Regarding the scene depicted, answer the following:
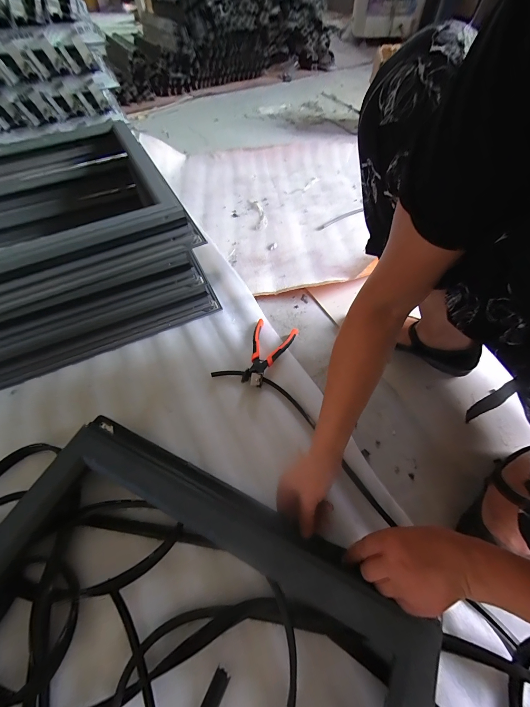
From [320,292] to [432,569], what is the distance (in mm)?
568

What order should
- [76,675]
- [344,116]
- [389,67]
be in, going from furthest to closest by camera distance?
[344,116], [76,675], [389,67]

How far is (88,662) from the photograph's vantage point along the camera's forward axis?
34.7 centimetres

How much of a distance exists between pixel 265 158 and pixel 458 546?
1245mm

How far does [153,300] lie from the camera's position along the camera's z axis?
0.599 m

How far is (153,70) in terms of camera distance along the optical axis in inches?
57.02

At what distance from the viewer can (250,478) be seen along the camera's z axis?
44.3cm

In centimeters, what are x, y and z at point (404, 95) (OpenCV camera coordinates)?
(13.2, -24.5, 26.0)

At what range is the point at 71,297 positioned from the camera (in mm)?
523

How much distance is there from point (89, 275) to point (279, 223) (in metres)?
0.577

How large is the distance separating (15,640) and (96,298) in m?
0.512

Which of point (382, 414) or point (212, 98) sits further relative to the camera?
point (212, 98)

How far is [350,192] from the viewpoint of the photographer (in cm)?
94.6

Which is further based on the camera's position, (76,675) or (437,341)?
(437,341)

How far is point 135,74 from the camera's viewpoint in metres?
1.380

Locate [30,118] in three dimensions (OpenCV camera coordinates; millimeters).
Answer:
(-726, -728, 849)

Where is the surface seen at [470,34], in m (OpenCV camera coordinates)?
(0.179, -0.277, 0.238)

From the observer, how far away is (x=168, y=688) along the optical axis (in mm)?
330

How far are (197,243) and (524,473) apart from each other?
661 millimetres

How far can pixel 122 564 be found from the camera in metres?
0.395

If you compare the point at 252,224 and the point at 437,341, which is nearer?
the point at 437,341

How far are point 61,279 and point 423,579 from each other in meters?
0.690

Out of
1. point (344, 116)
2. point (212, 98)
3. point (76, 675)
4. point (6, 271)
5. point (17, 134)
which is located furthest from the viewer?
point (212, 98)
